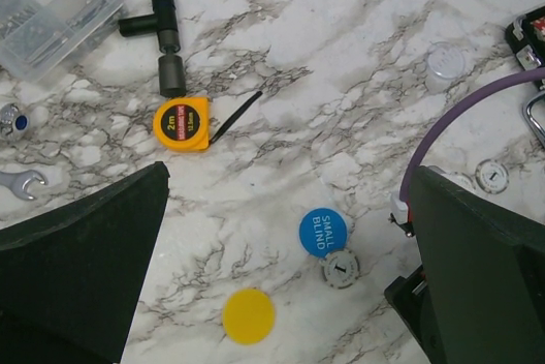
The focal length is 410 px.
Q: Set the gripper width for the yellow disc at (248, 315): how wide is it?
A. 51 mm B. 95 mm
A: A. 51 mm
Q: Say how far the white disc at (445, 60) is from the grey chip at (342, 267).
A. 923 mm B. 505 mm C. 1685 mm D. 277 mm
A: D. 277 mm
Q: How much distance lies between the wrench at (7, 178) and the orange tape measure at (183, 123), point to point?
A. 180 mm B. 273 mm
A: A. 180 mm
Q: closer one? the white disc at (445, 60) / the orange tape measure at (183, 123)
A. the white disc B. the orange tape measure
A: B. the orange tape measure
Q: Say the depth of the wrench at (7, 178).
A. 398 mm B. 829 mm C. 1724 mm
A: A. 398 mm
